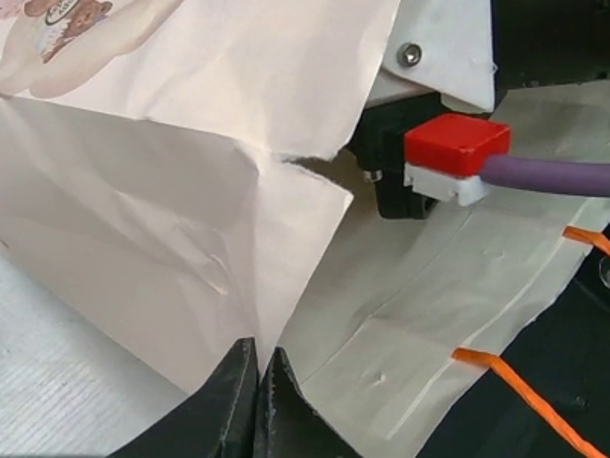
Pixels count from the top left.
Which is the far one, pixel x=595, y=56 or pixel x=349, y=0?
pixel x=595, y=56
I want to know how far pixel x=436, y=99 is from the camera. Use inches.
5.8
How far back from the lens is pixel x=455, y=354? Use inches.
8.4
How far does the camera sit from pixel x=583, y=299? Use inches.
17.5
